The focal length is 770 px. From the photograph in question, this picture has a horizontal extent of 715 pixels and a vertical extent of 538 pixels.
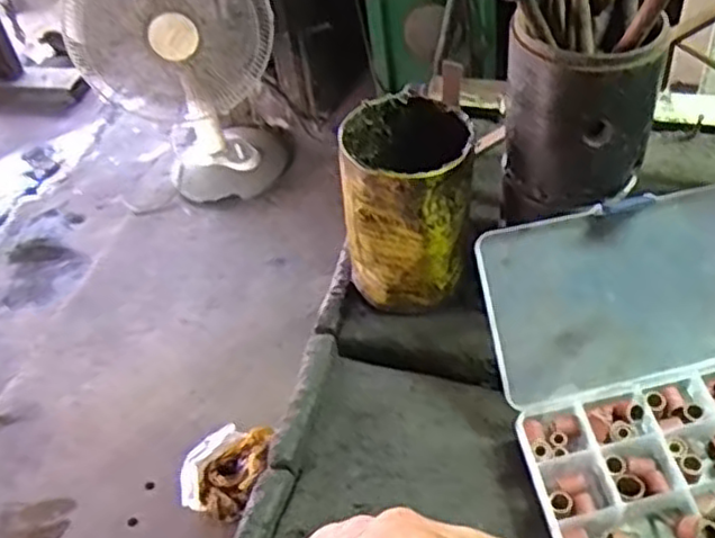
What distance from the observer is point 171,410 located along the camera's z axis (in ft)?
4.990

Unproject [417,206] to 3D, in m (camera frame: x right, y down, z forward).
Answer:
(0.033, -0.034, 0.417)

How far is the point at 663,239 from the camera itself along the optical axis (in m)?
0.416

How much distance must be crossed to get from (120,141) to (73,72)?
1.133ft

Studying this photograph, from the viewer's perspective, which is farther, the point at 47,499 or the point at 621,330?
the point at 47,499

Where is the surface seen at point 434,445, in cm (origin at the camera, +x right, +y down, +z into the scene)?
(4.3, 9.7, 42.2)

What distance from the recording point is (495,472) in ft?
1.341

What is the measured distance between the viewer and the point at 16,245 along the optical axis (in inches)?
90.45

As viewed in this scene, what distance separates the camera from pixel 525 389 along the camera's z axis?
0.414m

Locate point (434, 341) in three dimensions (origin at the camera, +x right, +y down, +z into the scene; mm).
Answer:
(48, 45, 470)

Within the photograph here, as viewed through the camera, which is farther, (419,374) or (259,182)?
(259,182)

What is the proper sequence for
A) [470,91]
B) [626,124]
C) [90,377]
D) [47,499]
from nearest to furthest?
1. [626,124]
2. [470,91]
3. [47,499]
4. [90,377]

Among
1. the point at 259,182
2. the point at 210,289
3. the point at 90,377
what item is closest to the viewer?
the point at 90,377

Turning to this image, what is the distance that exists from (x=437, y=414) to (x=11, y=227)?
215.0cm

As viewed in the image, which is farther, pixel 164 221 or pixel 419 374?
pixel 164 221

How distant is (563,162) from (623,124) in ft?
0.130

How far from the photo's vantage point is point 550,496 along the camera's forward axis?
375 millimetres

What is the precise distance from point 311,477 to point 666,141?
373 mm

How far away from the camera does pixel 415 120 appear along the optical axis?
18.35 inches

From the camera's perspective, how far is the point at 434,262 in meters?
0.449

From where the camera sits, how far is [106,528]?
135.3 centimetres

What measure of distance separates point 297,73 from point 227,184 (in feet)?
1.256

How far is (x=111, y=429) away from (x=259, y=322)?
1.087 feet
